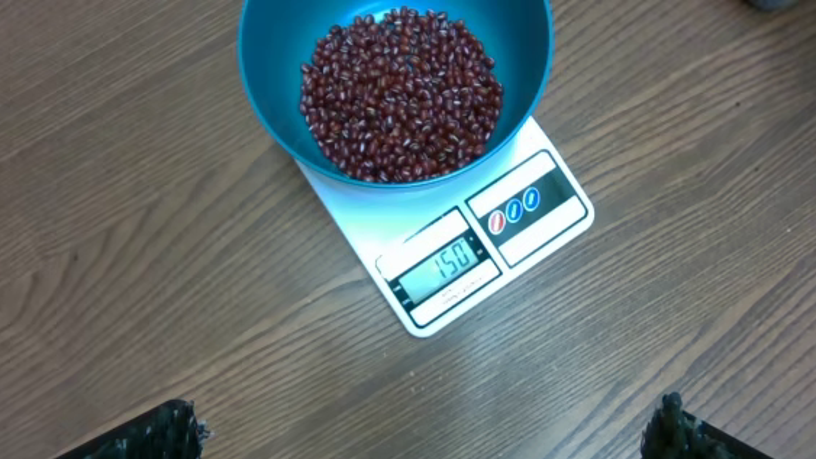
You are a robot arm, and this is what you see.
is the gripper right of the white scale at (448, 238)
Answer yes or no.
no
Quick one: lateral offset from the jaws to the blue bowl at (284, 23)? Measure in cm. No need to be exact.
Measured sideways from the fingers, the position of the blue bowl at (284, 23) is 9cm to the left.
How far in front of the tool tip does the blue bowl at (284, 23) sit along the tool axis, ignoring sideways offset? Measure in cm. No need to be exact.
Only counting the approach direction, the blue bowl at (284, 23) is forward of the fingertip plane by 24cm.
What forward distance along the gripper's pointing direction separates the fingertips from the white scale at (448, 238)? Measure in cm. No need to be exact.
In the gripper's forward direction, the gap from the tips to the white scale at (448, 238) measures 22cm.
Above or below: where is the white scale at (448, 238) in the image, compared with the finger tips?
In the image, the white scale at (448, 238) is above the finger tips.
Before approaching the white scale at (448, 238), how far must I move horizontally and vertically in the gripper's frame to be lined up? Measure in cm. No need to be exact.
The alignment correction needed for the white scale at (448, 238) in the end effector's frame is 1cm to the right and 5cm down.
